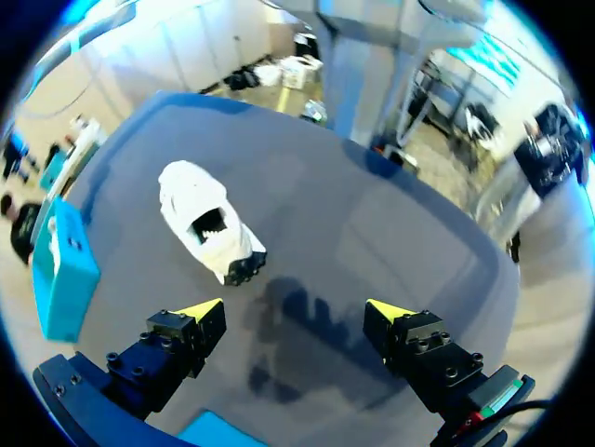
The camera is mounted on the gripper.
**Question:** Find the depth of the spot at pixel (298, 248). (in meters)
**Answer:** 0.330 m

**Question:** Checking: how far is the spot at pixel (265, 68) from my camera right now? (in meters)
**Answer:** 1.732 m

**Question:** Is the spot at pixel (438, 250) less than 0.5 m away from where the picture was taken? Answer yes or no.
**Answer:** yes

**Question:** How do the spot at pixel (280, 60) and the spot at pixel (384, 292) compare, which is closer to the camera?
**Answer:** the spot at pixel (384, 292)

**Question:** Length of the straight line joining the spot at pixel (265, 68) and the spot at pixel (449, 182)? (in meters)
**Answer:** 2.307 m

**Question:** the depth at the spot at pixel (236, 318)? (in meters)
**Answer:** 0.284 m

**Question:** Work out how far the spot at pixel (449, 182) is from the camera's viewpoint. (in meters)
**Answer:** 1.342 m

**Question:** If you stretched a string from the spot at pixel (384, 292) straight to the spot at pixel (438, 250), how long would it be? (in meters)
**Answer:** 0.154 m

